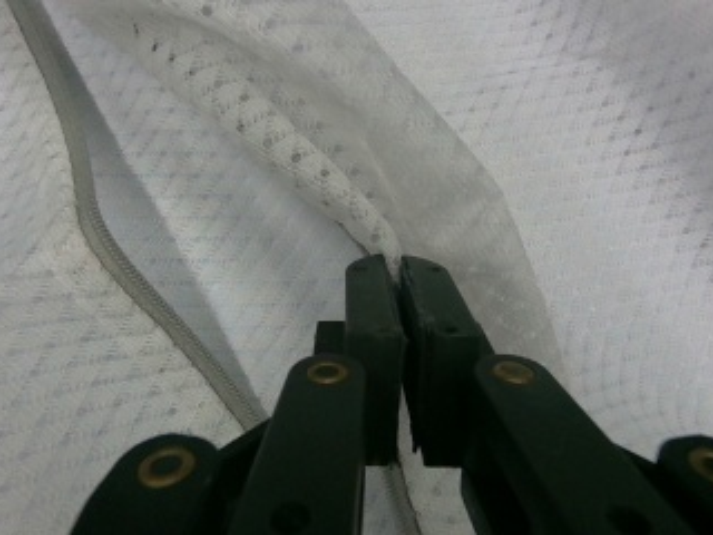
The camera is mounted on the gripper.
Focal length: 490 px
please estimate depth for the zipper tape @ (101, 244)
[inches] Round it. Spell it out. four inches
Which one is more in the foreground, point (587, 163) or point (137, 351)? point (137, 351)
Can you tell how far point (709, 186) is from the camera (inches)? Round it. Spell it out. six inches
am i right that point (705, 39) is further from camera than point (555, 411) yes
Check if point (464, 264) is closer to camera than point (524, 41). yes
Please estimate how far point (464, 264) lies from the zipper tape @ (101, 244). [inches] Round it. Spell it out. three inches
